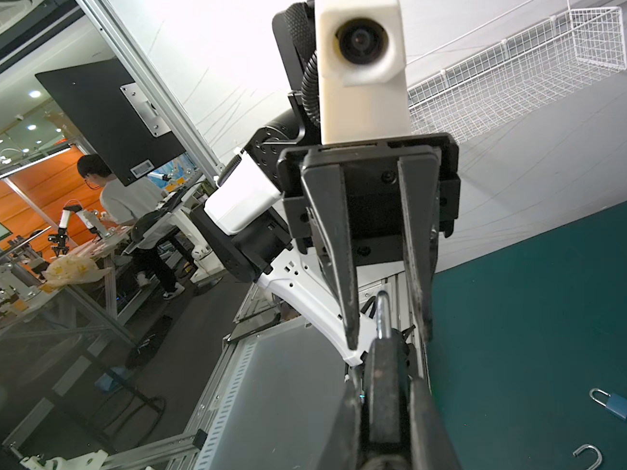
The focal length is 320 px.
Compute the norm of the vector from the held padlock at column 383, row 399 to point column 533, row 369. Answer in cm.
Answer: Just about 53.4 centimeters.
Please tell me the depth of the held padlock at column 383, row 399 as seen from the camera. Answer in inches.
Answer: I'd say 3.4 inches.
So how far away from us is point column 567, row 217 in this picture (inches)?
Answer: Depth: 26.2 inches.
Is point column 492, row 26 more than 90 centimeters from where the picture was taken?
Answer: No
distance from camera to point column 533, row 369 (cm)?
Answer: 47.1 centimeters, roughly.
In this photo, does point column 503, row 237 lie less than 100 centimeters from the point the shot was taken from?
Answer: Yes
